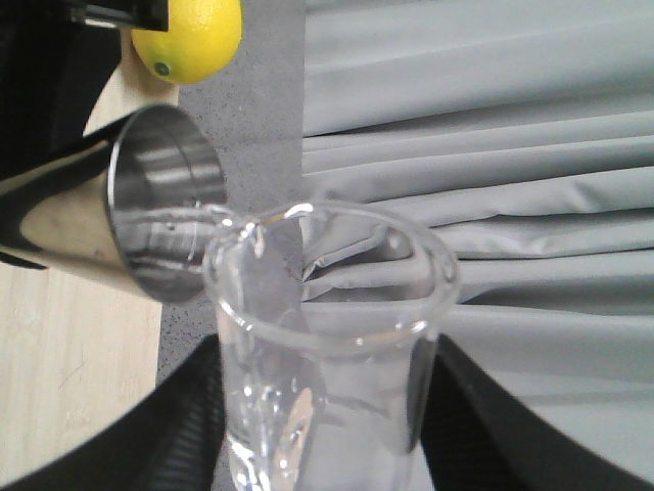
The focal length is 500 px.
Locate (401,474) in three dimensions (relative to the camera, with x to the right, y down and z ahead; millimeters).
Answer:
(13, 43, 90)

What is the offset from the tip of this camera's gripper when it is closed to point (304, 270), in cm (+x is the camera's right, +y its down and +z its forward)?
(-0.7, -2.4, -0.7)

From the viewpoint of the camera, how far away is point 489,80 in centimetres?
64.1

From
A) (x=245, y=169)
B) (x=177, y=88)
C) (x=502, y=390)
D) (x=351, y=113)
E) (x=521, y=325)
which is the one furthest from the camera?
(x=351, y=113)

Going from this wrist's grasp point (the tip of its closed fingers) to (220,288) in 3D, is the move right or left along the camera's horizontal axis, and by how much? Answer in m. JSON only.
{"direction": "left", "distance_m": 0.018}

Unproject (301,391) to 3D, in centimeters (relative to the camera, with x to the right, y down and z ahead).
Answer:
(-0.5, 2.5, 7.9)

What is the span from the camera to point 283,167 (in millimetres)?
624

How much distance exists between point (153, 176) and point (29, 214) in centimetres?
3.1

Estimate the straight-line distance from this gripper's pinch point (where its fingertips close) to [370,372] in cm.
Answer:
4.0

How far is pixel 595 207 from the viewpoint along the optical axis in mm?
579

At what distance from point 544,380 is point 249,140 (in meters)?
0.438

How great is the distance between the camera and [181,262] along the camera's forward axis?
0.135 meters

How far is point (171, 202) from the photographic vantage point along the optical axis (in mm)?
135

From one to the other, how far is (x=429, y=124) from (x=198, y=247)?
1.940 feet

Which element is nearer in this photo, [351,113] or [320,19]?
[351,113]

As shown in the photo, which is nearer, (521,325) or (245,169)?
(245,169)

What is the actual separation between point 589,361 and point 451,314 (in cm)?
15.9

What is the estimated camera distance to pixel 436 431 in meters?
0.101

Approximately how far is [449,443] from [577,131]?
1.923 feet

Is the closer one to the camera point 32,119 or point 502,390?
point 502,390

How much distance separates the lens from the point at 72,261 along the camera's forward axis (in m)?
0.128

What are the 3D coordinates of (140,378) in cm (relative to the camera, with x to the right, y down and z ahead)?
(-11.8, 9.0, 31.3)

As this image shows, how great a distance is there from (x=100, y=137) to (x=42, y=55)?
0.089ft

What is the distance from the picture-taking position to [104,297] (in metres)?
0.287

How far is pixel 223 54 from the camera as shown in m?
0.309

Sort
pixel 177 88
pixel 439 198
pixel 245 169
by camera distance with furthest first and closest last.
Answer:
pixel 439 198 → pixel 245 169 → pixel 177 88

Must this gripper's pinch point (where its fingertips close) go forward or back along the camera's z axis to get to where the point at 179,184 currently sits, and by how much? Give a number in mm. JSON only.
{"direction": "forward", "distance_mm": 19}
